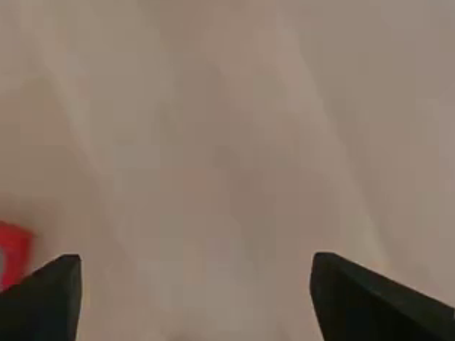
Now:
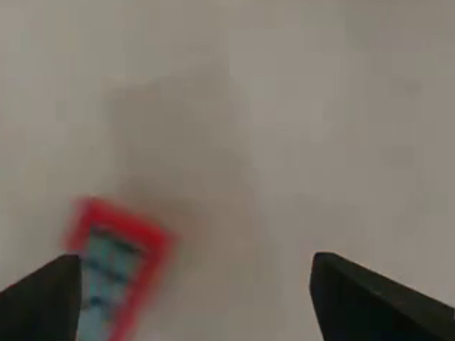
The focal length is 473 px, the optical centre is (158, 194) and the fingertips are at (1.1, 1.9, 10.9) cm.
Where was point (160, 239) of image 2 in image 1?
[20, 240]
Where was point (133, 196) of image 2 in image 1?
out of view
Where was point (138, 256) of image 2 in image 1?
[1, 258]
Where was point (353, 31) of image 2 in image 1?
[156, 34]
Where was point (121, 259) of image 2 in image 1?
out of view
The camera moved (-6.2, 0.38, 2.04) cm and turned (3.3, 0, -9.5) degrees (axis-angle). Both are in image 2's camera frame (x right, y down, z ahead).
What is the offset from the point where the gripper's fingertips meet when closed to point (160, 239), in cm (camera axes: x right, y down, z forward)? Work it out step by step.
In image 1: (20, 240)
Lens distortion: small
Corrected for the turn = (20, 240) rotated by (-3.3, 0, 9.5) degrees = (11, 244)
Disparity in x = 11 - 160 = -149 px
Pixels from centre = 11 - 158 = -147 px
Depth = (focal length * move right - pixels from centre * move ahead) / disparity = (473 * (-6.2) - (-147) * 2.04) / (-149) = (-2932.6 - (-299.88)) / (-149) = -2632.72 / (-149) = 17.7 cm
Right of the camera = (x - centre x) * depth / focal length = (160 - 158) * 17.7 / 473 = 0.1 cm
Down from the camera = (y - centre y) * depth / focal length = (239 - 194) * 17.7 / 473 = 1.7 cm
Offset = (right, down, depth) - fingertips = (0.1, 1.7, 17.7) - (1.1, 1.9, 10.9) = (-1.0, -0.2, 6.8) cm
Is that point where the fingertips would close? no
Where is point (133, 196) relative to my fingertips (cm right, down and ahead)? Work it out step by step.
In image 1: out of view, so can't triangulate
Depth by eye ≈ 17.8 cm
Right of the camera = (x - centre x) * depth / focal length = (133 - 158) * 17.8 / 473 = -0.9 cm
Down from the camera = (y - centre y) * depth / focal length = (196 - 194) * 17.8 / 473 = 0.1 cm
Offset = (right, down, depth) - fingertips = (-0.9, 0.1, 17.8) - (1.1, 1.9, 10.9) = (-2.0, -1.8, 6.9) cm
Is that point where the fingertips would close? no
